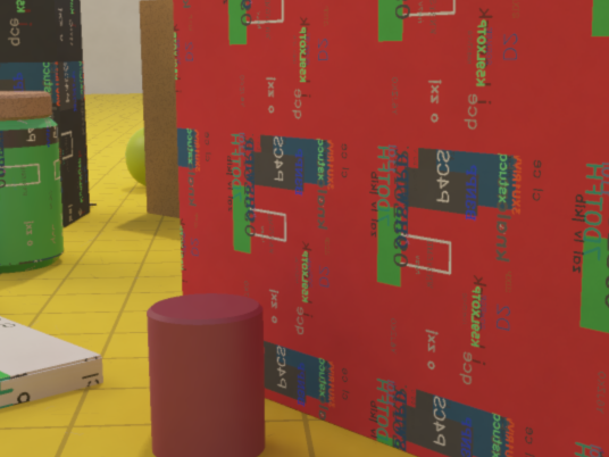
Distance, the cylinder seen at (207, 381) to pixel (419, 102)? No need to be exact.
11 cm
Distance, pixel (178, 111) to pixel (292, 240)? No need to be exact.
8 cm
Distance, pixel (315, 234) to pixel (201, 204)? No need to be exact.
7 cm
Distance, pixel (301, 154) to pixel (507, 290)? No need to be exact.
9 cm
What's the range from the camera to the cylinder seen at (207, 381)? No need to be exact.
32 cm
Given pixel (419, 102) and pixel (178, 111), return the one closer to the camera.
pixel (419, 102)
